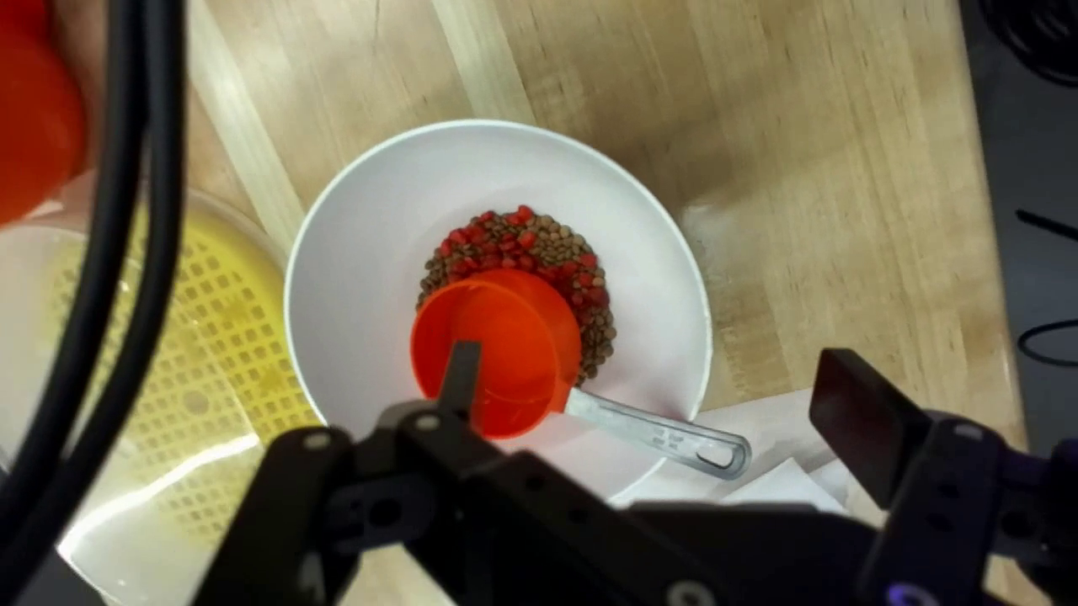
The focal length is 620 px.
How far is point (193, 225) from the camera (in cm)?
31.9
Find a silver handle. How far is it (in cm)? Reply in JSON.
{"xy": [709, 449], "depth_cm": 24.2}
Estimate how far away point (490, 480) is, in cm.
9.1
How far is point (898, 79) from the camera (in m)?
0.259
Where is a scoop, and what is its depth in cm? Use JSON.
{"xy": [499, 308], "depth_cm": 28.7}
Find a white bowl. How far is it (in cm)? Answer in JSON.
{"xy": [455, 169], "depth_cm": 25.7}
